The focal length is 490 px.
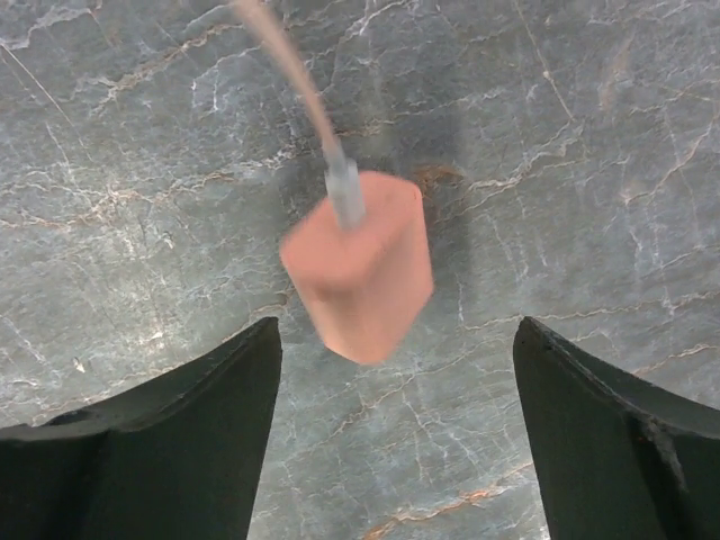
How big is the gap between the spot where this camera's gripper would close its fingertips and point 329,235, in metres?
0.04

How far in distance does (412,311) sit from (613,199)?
91 millimetres

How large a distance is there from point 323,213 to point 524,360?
0.08 m

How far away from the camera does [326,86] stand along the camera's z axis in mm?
161

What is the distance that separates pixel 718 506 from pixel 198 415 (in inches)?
3.19

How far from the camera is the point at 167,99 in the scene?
0.519 ft

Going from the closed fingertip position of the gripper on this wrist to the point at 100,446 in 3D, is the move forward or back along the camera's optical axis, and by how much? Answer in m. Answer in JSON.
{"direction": "back", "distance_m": 0.086}

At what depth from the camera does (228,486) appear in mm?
106

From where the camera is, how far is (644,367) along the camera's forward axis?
20.3 cm

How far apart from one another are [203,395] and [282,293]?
0.295 feet

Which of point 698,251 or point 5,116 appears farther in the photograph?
point 698,251

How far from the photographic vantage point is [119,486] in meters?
0.07

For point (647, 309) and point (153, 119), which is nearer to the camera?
point (153, 119)

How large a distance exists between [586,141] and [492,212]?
4.4cm

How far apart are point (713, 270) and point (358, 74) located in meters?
0.17

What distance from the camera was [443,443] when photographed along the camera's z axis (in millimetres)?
210

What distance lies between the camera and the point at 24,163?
160 mm

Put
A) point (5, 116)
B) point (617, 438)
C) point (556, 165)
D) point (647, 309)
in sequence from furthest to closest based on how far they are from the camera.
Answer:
point (647, 309), point (556, 165), point (5, 116), point (617, 438)

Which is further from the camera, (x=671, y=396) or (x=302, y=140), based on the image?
(x=302, y=140)

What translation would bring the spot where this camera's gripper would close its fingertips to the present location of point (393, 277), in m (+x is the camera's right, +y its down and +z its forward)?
(0.000, -0.015, 0.019)

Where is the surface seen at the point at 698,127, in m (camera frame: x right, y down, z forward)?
(0.132, -0.056, 0.178)

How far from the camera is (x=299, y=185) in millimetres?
170

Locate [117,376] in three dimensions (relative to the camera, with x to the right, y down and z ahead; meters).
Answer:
(-0.088, 0.039, 0.185)

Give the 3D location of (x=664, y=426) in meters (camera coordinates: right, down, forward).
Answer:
(0.043, 0.022, 0.065)

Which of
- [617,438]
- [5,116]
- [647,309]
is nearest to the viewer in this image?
[617,438]

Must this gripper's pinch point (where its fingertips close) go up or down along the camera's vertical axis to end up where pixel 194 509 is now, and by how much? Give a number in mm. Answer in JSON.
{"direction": "down", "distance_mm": 26}

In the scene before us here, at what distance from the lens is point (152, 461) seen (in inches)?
2.96
